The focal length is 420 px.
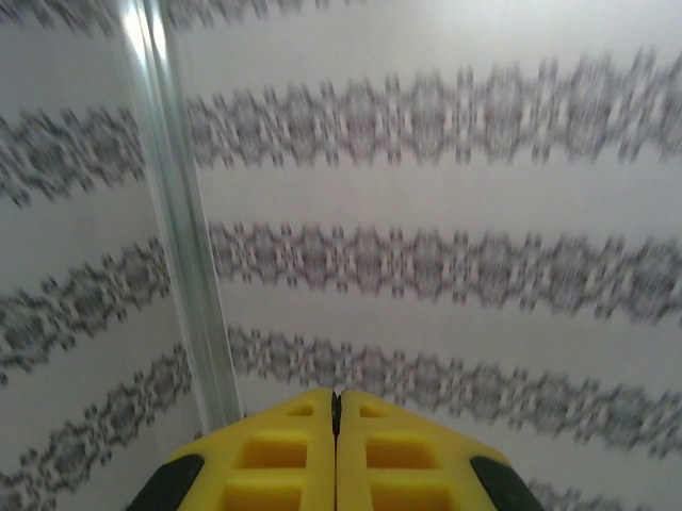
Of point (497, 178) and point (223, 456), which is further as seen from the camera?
point (497, 178)

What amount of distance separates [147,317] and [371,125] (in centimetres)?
31.2

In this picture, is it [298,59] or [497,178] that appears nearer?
[497,178]

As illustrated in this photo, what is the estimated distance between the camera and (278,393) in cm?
53.8

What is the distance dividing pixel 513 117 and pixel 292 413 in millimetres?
324

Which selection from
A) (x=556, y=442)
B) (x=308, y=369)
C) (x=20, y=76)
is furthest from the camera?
(x=308, y=369)

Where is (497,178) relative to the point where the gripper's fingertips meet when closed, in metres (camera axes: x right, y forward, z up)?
(0.136, 0.256, 0.102)

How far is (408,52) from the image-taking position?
34.3 cm

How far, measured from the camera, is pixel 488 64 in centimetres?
32.3

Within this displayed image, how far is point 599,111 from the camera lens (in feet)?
1.005

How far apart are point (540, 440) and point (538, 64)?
34.9cm

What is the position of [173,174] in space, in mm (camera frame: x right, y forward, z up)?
(-173, 449, 91)

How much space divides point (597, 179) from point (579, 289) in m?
0.094

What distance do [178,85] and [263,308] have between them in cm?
25.9

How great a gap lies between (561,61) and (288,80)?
0.745 ft

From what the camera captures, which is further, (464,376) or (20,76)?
(464,376)

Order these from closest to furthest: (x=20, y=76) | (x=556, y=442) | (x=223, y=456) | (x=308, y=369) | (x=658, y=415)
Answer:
(x=223, y=456), (x=20, y=76), (x=658, y=415), (x=556, y=442), (x=308, y=369)

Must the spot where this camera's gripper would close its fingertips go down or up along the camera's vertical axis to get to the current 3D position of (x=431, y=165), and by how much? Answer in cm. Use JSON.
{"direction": "up", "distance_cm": 11.6}

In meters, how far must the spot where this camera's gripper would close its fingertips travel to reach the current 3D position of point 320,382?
0.426

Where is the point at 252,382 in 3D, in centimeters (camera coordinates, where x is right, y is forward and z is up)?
(-10.7, 54.9, -16.2)

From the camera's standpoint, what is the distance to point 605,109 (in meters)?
0.304

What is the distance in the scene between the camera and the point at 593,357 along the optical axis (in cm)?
36.9

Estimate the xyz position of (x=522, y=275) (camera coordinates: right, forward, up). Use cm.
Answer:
(16.7, 36.9, -1.4)

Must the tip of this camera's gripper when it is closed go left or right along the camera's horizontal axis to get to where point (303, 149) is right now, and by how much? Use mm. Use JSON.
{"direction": "left", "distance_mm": 31}

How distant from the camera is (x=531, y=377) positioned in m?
0.398

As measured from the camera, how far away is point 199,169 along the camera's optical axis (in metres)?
0.462

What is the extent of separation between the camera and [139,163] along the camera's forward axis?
430mm
